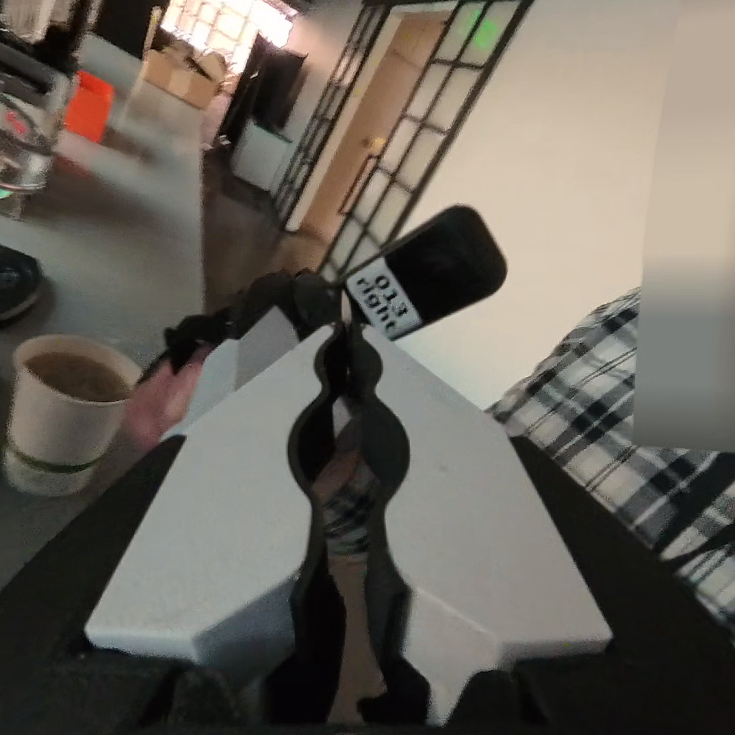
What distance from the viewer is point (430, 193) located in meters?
3.48

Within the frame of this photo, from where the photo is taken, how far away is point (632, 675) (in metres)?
0.06

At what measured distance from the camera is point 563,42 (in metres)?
2.81

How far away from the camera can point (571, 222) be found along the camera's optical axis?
236.0 centimetres

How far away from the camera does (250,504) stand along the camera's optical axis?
3.15 inches

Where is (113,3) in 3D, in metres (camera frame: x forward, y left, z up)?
(4.801, 2.186, 3.105)

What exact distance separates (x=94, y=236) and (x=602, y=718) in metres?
0.99

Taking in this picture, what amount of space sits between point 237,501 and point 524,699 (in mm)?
45

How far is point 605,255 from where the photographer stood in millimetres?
2141

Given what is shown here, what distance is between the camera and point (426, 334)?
301.1cm

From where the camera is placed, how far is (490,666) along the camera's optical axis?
0.203 ft

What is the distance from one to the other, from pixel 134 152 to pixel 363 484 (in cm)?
139.3

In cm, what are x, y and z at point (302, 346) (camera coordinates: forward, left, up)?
(12.0, 1.4, 0.4)

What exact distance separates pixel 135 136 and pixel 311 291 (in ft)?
5.37

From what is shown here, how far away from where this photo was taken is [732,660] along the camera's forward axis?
0.202 feet

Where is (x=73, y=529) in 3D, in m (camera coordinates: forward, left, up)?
(0.076, 0.041, -0.023)
